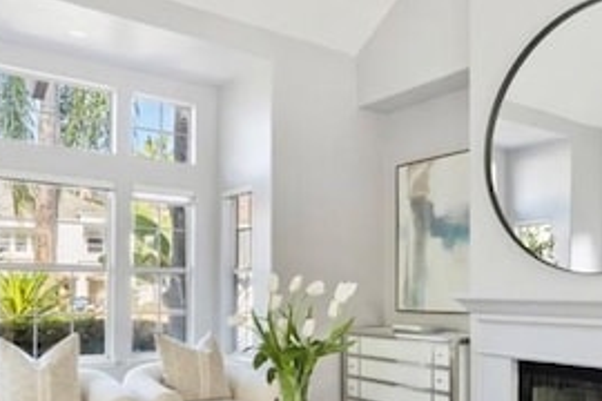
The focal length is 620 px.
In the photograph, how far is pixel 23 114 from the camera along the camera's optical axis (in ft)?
17.4

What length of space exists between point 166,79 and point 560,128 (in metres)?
3.55

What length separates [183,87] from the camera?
5976 mm

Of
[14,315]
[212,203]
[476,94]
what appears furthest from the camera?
[212,203]

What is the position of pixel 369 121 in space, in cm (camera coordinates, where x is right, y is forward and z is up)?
(64, 572, 68)

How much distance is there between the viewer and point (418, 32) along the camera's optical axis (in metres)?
5.09

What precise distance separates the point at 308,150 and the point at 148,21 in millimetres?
1529

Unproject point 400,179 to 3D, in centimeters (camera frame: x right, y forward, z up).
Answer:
(90, 549, 16)

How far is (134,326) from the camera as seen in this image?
18.0 feet

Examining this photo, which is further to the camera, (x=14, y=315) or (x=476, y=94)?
(x=14, y=315)

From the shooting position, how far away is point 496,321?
384 cm

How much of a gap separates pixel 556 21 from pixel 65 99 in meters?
3.86

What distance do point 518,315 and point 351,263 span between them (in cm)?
193

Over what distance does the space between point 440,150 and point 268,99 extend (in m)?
1.47

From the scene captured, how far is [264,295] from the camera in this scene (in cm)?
521

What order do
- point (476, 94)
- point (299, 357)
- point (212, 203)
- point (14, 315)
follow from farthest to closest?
point (212, 203)
point (14, 315)
point (476, 94)
point (299, 357)

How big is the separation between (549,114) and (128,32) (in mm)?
3074

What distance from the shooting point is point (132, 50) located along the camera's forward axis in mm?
5277

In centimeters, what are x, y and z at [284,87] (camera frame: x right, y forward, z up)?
(-11, 530, 88)

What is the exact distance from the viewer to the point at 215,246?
5910mm

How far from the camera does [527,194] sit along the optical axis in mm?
3783

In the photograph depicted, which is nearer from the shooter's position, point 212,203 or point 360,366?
point 360,366
